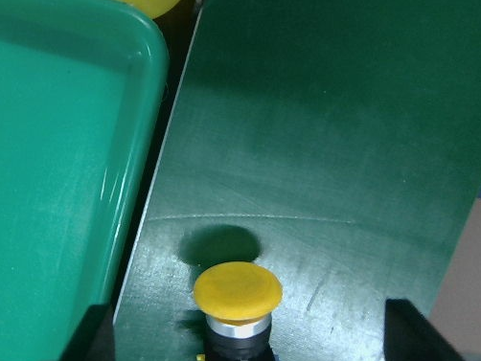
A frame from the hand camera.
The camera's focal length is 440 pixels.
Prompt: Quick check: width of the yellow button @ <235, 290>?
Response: Approximately 27 millimeters.

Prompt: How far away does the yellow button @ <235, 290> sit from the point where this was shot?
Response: Approximately 195 millimeters.

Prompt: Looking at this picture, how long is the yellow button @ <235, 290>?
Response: Approximately 39 millimeters.

